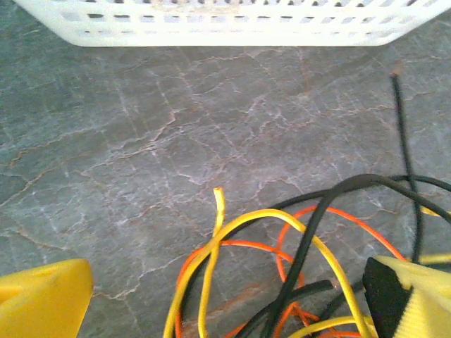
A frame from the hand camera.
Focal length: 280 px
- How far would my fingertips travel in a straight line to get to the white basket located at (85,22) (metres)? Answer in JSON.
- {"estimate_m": 0.120}
